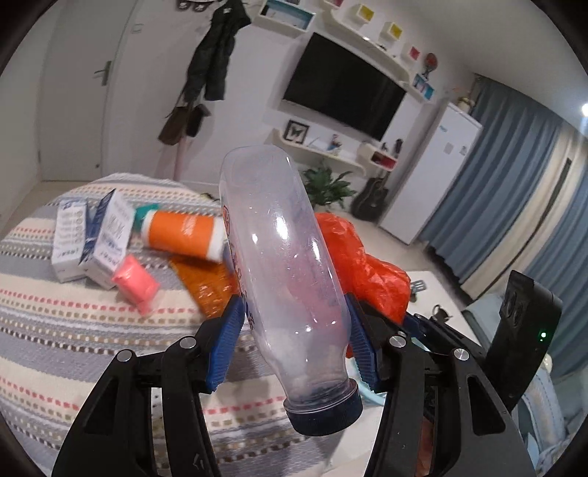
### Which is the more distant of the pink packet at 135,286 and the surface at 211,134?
the surface at 211,134

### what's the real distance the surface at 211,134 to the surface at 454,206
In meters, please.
approx. 2.627m

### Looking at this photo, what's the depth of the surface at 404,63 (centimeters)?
approx. 143.6cm

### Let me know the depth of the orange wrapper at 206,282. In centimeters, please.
approx. 27.4cm

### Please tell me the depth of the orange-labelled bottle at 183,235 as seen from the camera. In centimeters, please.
approx. 26.6cm

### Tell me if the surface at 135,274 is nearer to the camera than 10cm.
nope

